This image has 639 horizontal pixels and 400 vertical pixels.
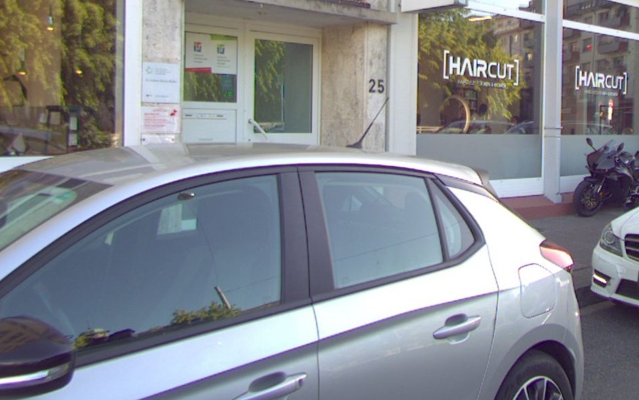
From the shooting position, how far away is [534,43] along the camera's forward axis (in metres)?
9.63

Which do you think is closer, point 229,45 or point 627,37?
point 229,45

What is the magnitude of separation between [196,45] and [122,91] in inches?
55.9

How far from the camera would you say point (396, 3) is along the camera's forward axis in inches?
306

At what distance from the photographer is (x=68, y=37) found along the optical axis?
8.35 metres

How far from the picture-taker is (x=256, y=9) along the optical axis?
723 centimetres

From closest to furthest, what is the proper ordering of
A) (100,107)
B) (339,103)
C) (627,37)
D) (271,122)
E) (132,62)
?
(132,62) → (100,107) → (339,103) → (271,122) → (627,37)

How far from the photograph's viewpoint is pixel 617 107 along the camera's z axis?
1303cm

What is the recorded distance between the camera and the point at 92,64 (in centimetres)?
762

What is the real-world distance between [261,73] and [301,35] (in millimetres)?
1599

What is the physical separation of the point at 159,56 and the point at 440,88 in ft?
32.8

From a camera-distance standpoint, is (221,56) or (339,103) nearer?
(221,56)

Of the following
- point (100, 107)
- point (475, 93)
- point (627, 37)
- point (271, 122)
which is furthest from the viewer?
point (475, 93)

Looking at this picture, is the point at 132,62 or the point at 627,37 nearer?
the point at 132,62

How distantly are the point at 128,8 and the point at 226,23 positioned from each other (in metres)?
1.58

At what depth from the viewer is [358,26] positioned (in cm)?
764

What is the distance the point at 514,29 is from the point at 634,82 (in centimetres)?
330

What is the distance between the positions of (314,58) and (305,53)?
0.55m

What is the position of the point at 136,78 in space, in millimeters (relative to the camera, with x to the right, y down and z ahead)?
(-1623, -1061, 6227)

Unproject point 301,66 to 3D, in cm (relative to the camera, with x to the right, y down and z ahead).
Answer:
(-22, -165, 862)

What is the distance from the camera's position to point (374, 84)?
7640mm

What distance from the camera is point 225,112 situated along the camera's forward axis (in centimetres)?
762

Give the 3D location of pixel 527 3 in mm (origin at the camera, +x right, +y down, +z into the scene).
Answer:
(3076, -2804, 9523)
